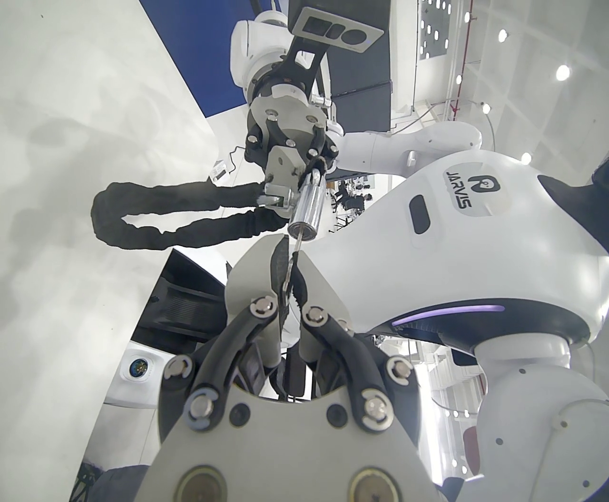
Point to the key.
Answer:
(296, 248)

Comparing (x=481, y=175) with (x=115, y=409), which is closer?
(x=481, y=175)

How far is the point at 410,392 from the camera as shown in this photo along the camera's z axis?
0.212ft

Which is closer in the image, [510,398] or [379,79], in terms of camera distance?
[510,398]

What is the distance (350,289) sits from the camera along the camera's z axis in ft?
1.211

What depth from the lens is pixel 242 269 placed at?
10.9 centimetres

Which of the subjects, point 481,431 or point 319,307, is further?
point 481,431

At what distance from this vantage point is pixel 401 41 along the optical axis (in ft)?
15.056

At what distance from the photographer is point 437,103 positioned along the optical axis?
536.4cm

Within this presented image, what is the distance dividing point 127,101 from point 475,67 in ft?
22.923

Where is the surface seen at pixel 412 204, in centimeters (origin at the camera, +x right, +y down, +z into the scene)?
(17.7, -7.4, 32.7)

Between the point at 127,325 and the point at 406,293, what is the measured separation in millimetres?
395

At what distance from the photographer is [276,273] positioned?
0.109 meters

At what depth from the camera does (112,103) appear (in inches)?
12.89

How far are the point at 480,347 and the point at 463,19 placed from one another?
709.4 cm

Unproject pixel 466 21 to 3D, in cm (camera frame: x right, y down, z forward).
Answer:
(361.0, -481.9, 412.5)

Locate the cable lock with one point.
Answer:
(308, 209)

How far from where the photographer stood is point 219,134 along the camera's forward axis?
66.91 inches

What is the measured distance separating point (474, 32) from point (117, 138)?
7.100 m
